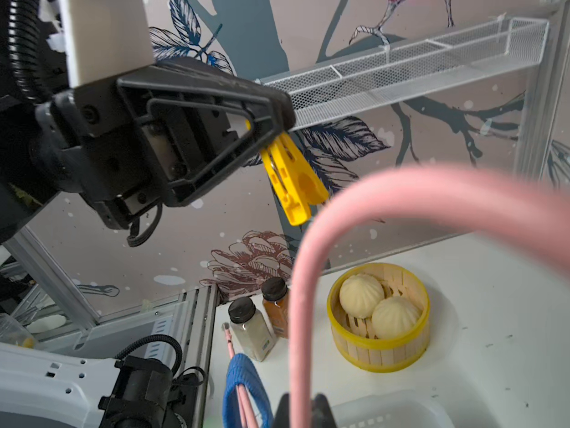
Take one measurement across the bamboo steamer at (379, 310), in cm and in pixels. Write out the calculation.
True size: about 17.5 cm
Edge pixels: (379, 262), (379, 372)
Size in pixels = 372 - 262 = 110 px
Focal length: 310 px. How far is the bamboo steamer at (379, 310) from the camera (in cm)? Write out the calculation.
Depth = focal length * true size / size in pixels = 310 * 17.5 / 110 = 49.3 cm
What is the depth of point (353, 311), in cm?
52.0
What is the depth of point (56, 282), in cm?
64.2
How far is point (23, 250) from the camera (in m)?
0.589
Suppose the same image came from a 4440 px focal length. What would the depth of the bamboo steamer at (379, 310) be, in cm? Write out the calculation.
Depth = focal length * true size / size in pixels = 4440 * 17.5 / 110 = 706.4 cm
